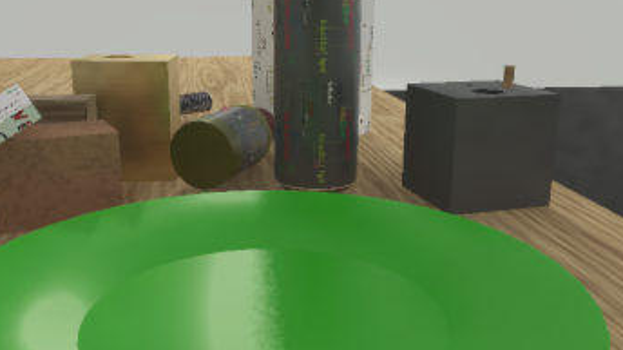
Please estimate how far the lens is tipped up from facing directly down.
75 deg
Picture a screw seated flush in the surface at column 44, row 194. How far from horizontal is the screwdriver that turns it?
0 deg
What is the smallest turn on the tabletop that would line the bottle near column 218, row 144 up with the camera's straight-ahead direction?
18 deg
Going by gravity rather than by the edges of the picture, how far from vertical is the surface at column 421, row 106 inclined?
0 deg
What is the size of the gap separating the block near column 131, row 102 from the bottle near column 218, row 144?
0.005 m
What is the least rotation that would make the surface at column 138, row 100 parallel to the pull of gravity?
0 deg
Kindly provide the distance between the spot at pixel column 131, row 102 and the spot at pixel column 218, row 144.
0.065 m
